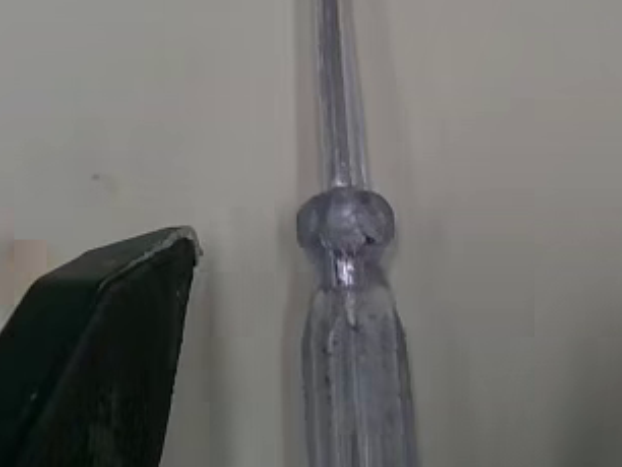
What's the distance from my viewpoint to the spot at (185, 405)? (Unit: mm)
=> About 106 mm
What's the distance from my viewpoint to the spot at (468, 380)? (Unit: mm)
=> About 102 mm
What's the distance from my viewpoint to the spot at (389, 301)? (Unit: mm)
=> About 103 mm
